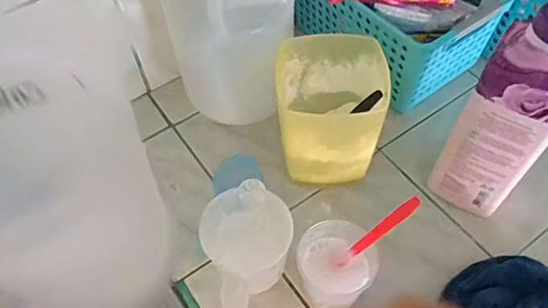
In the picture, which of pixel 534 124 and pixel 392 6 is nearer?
pixel 534 124

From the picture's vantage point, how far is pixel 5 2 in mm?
467

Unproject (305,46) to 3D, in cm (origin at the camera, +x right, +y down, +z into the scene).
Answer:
(3.6, -12.2, 51.9)

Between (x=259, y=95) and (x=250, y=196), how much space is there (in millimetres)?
150

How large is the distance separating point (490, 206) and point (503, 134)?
0.123 m

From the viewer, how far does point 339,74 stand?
54.5 centimetres

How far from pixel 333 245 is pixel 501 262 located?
0.585 feet

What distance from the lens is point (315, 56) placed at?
534 millimetres

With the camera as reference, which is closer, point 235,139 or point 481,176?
point 481,176

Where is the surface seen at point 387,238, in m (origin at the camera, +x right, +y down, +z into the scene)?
(0.128, 0.095, 0.519)

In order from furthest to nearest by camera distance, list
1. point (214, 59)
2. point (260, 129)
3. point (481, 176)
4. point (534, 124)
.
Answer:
point (260, 129)
point (214, 59)
point (481, 176)
point (534, 124)

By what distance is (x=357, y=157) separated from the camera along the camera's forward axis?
0.519 meters

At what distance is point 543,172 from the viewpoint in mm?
579

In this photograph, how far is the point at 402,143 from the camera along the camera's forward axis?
0.601m

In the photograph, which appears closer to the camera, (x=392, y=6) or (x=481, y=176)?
(x=481, y=176)

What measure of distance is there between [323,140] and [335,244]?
0.348 ft

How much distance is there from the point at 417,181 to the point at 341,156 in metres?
0.133

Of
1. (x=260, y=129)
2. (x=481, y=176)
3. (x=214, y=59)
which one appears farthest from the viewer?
(x=260, y=129)

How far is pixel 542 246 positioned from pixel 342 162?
0.818 ft

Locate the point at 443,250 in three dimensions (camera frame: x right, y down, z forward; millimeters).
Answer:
(191, 109, 521)

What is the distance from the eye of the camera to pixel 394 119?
0.627m

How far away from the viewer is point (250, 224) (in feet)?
1.599

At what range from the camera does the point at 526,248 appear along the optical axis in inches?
20.79
